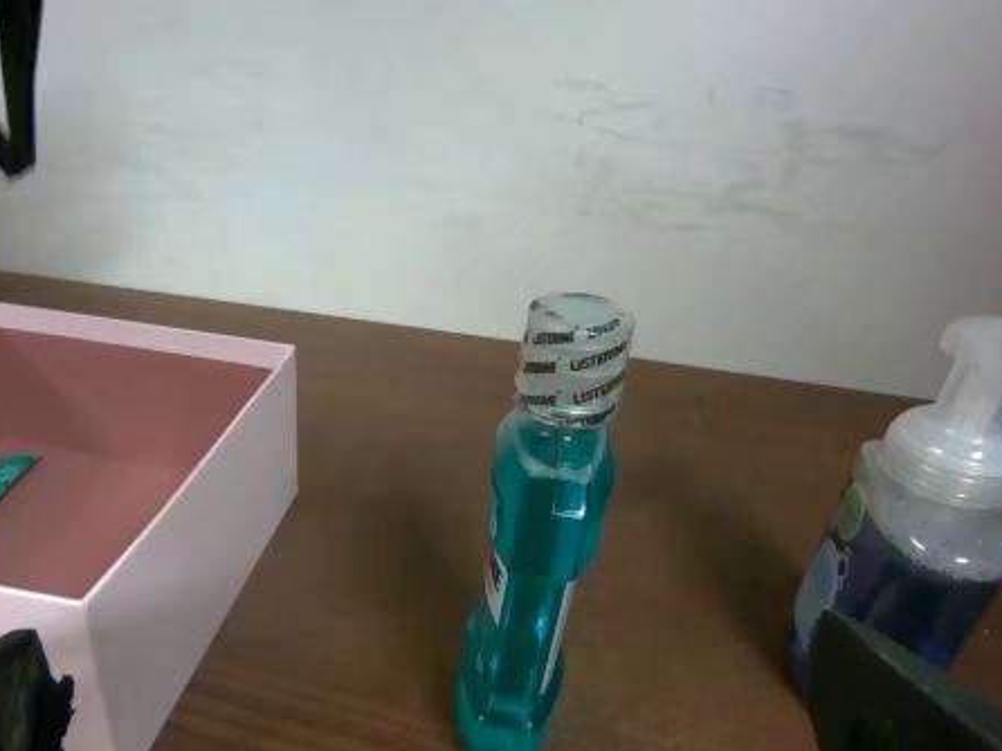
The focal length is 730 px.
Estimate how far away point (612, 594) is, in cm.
36.4
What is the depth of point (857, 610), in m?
0.281
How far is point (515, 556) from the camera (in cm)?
22.1
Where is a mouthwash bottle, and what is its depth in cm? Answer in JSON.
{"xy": [553, 471], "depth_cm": 21.2}
